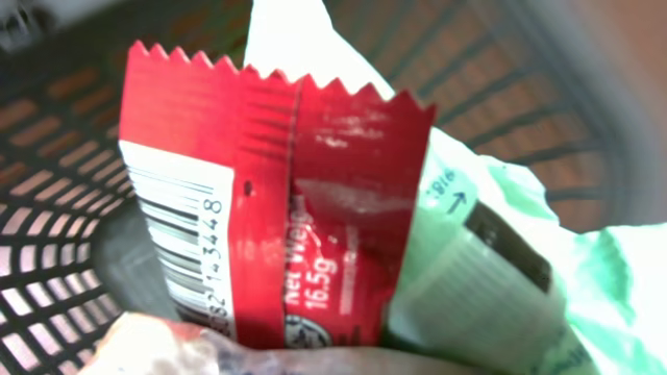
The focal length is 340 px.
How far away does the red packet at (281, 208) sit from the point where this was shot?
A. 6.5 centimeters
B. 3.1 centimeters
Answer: A
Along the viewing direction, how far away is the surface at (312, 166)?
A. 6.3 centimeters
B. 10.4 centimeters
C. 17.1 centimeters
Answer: A
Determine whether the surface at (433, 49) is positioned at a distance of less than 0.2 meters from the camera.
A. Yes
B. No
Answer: B
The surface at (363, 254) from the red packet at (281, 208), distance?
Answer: 1.8 centimeters
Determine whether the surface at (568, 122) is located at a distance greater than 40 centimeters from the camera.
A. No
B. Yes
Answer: A
